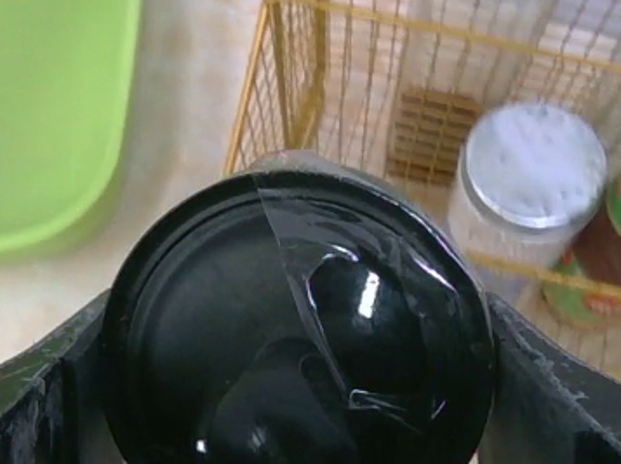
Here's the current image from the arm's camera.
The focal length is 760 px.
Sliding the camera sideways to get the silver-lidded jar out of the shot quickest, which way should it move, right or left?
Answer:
left
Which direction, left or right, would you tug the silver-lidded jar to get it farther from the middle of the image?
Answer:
right
